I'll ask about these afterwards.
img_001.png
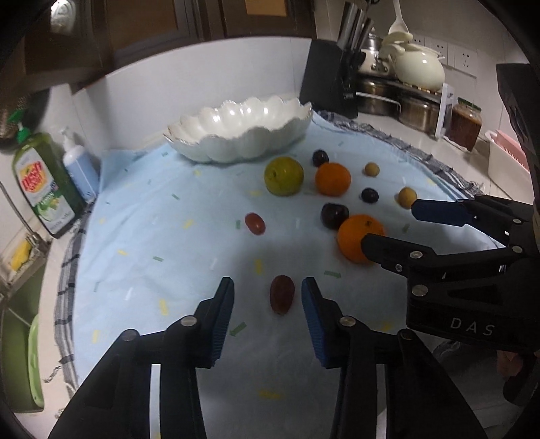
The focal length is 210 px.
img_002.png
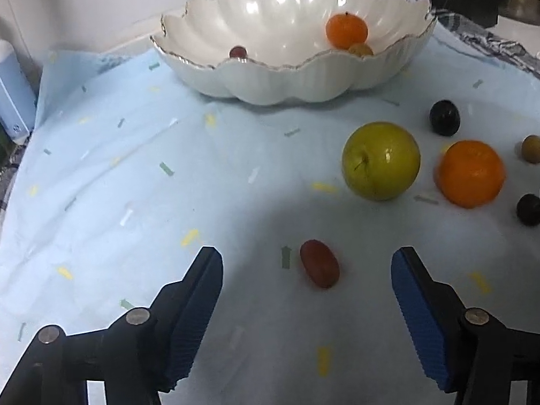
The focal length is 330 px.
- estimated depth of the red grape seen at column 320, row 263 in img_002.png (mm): 169
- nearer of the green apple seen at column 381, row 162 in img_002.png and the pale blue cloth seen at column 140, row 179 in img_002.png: green apple
